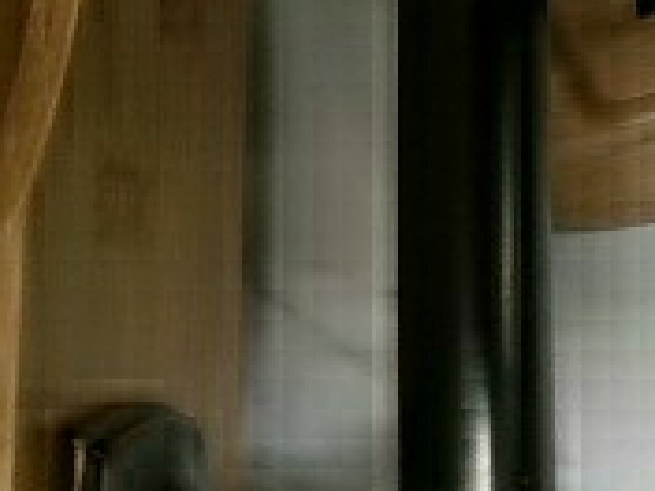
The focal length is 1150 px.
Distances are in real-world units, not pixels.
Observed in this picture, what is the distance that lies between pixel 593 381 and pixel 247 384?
74 mm

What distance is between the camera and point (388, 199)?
24.9 cm

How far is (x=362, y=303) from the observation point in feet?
0.807

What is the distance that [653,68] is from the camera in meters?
0.225

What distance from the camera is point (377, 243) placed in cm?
24.7

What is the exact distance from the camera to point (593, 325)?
0.238 meters

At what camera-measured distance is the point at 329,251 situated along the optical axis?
24.9 centimetres

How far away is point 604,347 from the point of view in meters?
0.237

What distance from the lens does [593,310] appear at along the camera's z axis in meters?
0.238

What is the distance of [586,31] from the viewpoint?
0.746 feet

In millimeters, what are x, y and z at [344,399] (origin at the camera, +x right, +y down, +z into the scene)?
(4, 33, 246)

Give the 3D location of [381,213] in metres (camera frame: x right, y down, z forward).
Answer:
(0.012, -0.007, 0.248)

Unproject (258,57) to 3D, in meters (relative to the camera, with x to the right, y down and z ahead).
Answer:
(-0.015, -0.042, 0.257)
